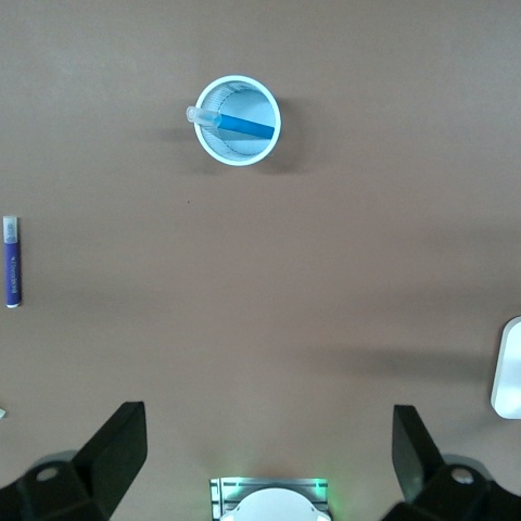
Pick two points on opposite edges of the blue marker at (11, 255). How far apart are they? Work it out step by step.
Physical size ~ 13.0 cm
Endpoints: (10, 216), (13, 307)
Size in the image = sqrt((13 - 10)**2 + (307 - 216)**2) = 91 px
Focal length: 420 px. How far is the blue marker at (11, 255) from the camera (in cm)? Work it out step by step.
Distance from the camera = focal length * physical size / size in the image = 420 * 13.0 / 91 = 60.0 cm
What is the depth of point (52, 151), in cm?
53.6
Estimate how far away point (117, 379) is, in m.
0.637
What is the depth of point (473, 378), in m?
0.638
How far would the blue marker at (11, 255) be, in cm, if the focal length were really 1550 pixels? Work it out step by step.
Distance from the camera = focal length * physical size / size in the image = 1550 * 13.0 / 91 = 221.4 cm
